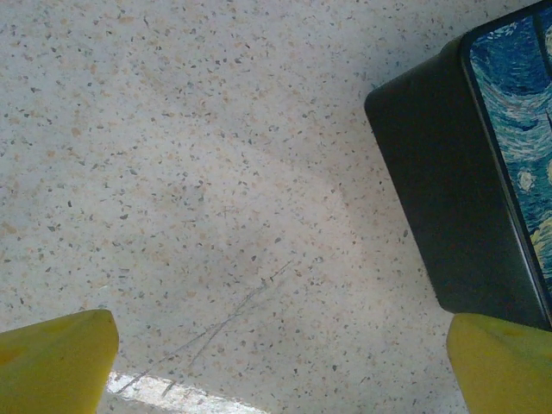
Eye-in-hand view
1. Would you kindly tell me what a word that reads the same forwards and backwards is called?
A palindrome
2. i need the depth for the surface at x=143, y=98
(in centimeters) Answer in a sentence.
That's 19.1 cm.
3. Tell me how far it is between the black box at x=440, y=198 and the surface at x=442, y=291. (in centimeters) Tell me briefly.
About 7.9 cm, straight-line.
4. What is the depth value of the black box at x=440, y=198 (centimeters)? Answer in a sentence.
Its depth is about 19.8 cm.
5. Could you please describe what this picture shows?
A black box with a swirly blue painting-like design on top sits on a pale speckled surface, with two yellow gripper fingers at the bottom corners.
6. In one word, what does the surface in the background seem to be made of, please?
Terrazzo
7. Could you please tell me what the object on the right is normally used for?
It is normally used for storing things.
